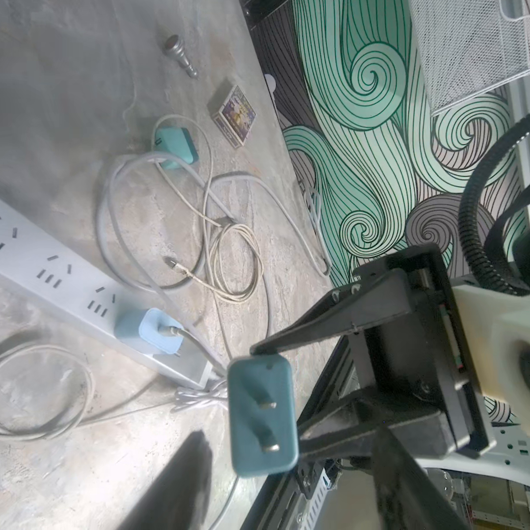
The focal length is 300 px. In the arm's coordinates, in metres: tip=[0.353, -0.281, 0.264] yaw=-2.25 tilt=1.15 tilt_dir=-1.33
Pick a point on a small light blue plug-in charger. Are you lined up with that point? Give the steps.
Small light blue plug-in charger: pixel (146, 333)
Going straight down, the gripper lands at: (29, 407)
Offset right in the image ≈ 0.049 m
Offset up in the image ≈ 0.055 m
Image right, in the arm's axes = (cos(yaw), sin(yaw)) = (cos(-2.25), sin(-2.25)) = (-0.628, -0.778)
Image up, in the arm's axes = (-sin(yaw), cos(yaw)) = (0.778, -0.628)
Move = offset right × image right + offset up × image up = 0.049 × (-0.628, -0.778) + 0.055 × (0.778, -0.628) = (0.012, -0.073) m
Target = tip + move = (0.353, -0.281) + (0.012, -0.073) = (0.365, -0.354) m
Distance to move = √(0.012² + (-0.073)²) = 0.074 m
Lined up (within 0.02 m)? 0.074 ≥ 0.02, so no
